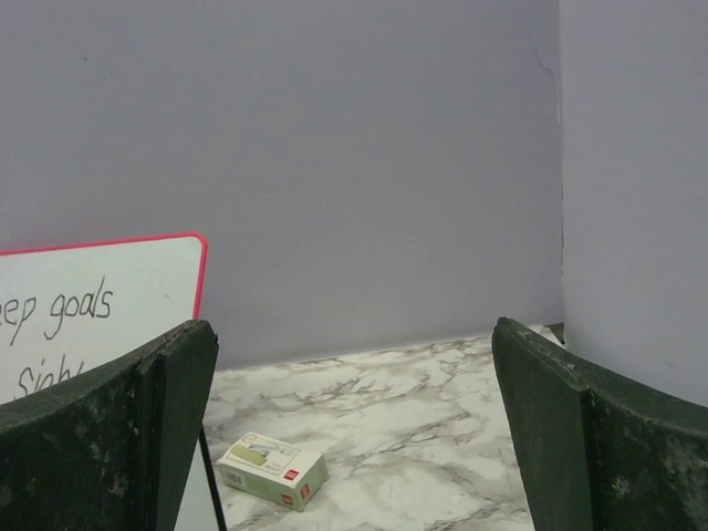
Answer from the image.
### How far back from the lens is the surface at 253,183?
Around 71.0 centimeters

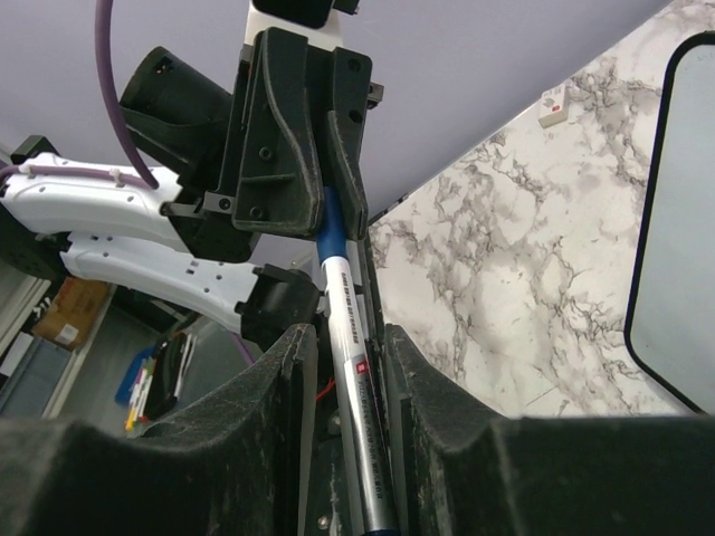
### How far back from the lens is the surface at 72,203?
Around 41.8 centimeters

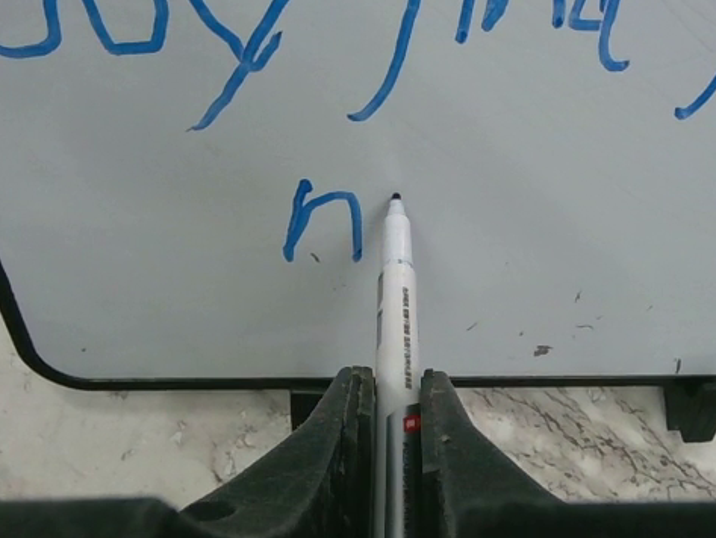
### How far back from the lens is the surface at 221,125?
Around 18.3 centimeters

